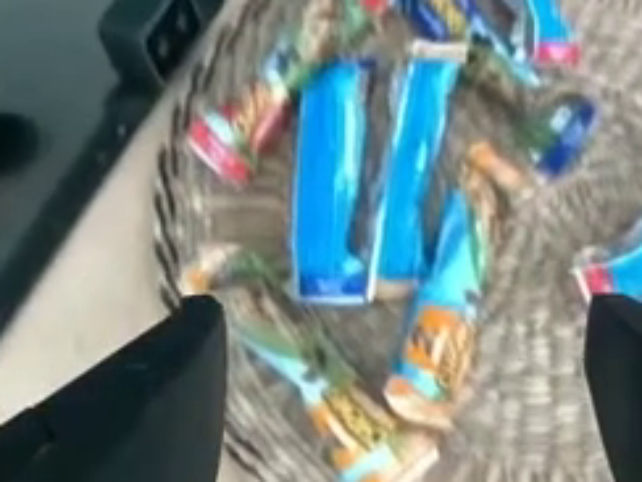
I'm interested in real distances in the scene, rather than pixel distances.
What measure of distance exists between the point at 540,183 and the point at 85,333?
231 millimetres

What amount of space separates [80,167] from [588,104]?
0.832 feet

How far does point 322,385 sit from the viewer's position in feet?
1.197

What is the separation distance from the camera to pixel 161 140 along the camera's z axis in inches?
17.27

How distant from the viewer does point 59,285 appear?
0.414 metres

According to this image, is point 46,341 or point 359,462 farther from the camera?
point 46,341

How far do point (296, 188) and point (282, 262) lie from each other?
3.8 cm

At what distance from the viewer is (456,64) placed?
1.385 ft

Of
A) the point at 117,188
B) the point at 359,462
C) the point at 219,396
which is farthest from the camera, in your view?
the point at 117,188

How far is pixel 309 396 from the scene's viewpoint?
36.5 centimetres

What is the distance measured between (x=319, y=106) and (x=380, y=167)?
42mm

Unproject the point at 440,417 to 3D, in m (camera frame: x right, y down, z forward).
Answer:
(0.052, 0.076, 0.374)

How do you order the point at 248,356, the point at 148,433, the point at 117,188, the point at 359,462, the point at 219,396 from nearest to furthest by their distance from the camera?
the point at 148,433
the point at 219,396
the point at 359,462
the point at 248,356
the point at 117,188

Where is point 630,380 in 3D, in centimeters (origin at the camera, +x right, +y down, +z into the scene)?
(3.4, 1.5, 9.4)

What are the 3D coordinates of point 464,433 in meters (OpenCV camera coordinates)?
(0.064, 0.085, 0.383)

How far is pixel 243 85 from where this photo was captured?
42.5cm

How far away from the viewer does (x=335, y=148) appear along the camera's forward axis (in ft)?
1.336

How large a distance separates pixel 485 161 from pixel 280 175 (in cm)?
10.1

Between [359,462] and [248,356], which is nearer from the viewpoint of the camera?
[359,462]

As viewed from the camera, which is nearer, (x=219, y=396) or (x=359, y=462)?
(x=219, y=396)

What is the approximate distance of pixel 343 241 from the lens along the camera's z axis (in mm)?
389

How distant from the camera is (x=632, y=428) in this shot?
9.4 cm

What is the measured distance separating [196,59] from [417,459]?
0.768ft
